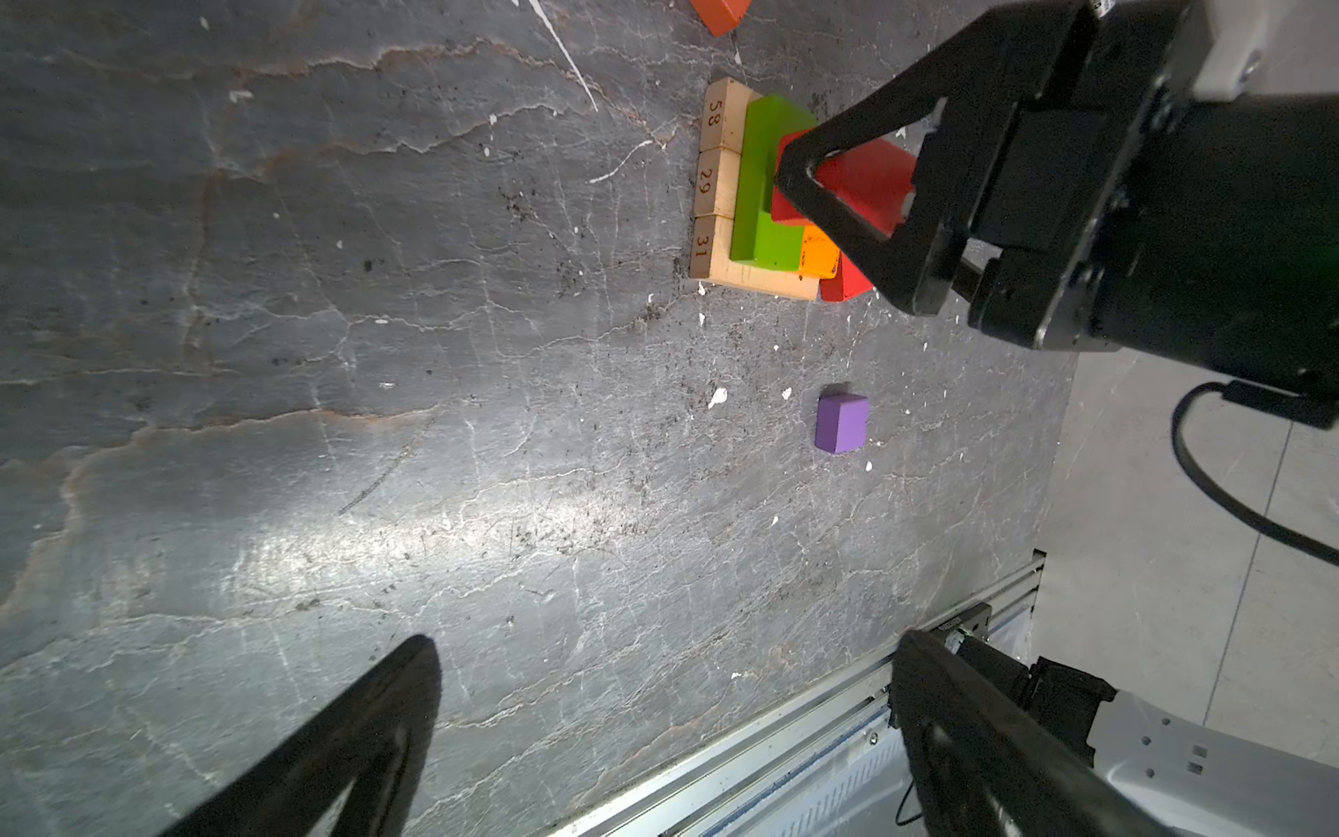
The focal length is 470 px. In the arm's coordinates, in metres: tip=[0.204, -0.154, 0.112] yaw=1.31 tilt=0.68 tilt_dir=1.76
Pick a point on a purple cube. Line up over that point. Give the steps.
Purple cube: pixel (844, 411)
Going straight down, the gripper lands at: (500, 496)
Gap right in the image ≈ 0.194 m
Gap up in the image ≈ 0.008 m
Image right, in the arm's axes = (cos(yaw), sin(yaw)) = (cos(1.31), sin(1.31)) = (0.258, 0.966)
Image up, in the arm's axes = (-sin(yaw), cos(yaw)) = (-0.966, 0.258)
Move = gap right * image right + gap up * image up = 0.194 * (0.258, 0.966) + 0.008 * (-0.966, 0.258) = (0.042, 0.189) m
Goal = tip + move = (0.204, -0.154) + (0.042, 0.189) = (0.246, 0.035) m
Distance to move = sqrt(0.042^2 + 0.189^2) = 0.194 m
Lined up before moving (within 0.02 m)? 0.194 >= 0.02, so no
